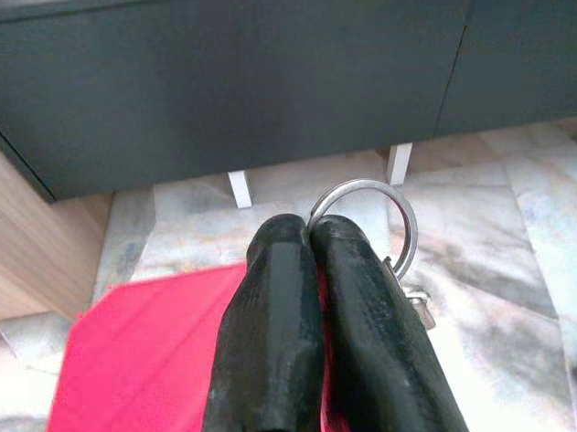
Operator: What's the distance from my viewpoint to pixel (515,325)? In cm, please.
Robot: about 71.9 centimeters
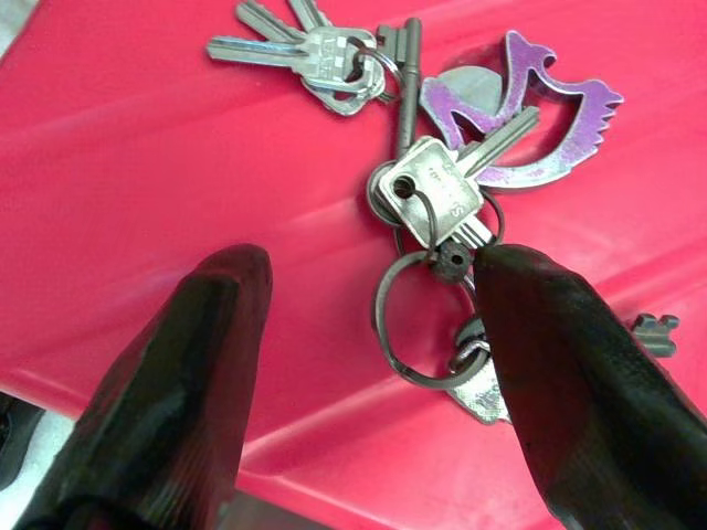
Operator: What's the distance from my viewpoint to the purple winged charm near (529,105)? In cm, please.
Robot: about 12.7 centimeters
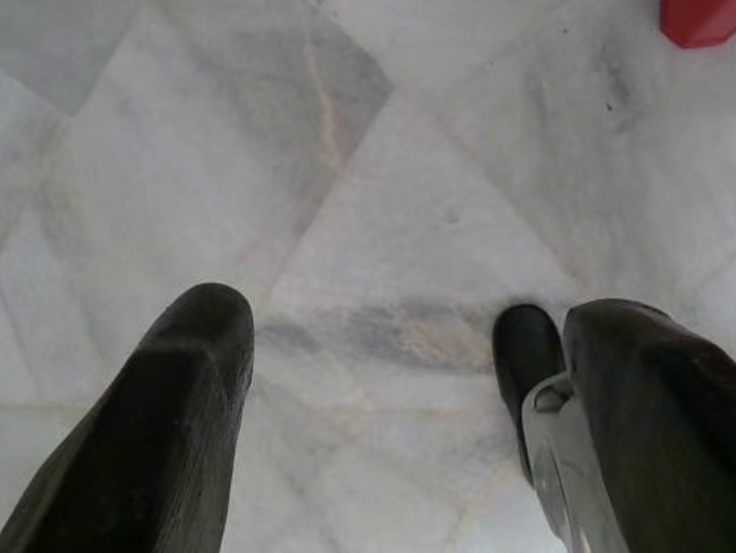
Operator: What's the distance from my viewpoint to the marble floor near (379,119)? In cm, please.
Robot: about 65.3 centimeters
